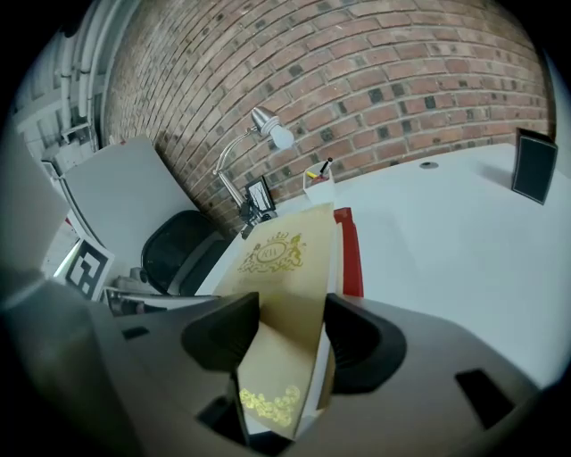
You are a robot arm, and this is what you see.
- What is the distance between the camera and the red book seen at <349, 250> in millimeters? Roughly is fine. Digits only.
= 161
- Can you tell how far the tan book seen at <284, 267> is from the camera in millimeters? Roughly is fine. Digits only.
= 117
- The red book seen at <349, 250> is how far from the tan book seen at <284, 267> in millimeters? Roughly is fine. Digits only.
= 91
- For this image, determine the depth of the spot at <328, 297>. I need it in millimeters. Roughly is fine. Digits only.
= 81
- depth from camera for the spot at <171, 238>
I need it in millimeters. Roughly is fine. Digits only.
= 490
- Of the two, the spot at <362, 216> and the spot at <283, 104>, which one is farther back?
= spot at <283, 104>
